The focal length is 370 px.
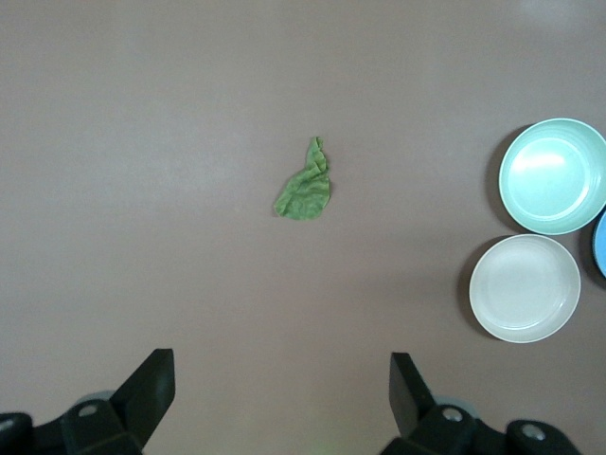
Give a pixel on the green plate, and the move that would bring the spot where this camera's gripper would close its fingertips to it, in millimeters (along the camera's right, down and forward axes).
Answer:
(554,176), offset (450, -159, 479)

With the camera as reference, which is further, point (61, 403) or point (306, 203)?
point (61, 403)

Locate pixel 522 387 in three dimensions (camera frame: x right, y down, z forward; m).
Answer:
(0.411, 0.295, 0.691)

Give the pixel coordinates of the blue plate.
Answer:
[600,242]

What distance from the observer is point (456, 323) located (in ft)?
2.224

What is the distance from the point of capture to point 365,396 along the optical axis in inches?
27.27

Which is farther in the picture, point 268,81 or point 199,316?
point 199,316

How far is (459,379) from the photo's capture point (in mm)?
689

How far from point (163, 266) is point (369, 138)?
43.5 cm

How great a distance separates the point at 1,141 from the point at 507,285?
0.938 metres

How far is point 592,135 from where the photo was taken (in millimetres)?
619

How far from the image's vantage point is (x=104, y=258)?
664 millimetres

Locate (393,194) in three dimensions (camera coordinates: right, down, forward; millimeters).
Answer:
(155, -65, 653)

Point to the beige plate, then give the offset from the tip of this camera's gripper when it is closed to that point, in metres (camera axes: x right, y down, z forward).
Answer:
(525, 287), offset (0.411, 0.040, 0.500)

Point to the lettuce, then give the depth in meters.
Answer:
(305, 189), 0.643 meters

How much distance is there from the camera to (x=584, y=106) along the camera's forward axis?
63.8 cm

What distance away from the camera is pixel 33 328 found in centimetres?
67.7

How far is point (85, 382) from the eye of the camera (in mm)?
689

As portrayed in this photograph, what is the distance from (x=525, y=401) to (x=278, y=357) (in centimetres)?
47.7

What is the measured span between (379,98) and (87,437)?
2.100 ft
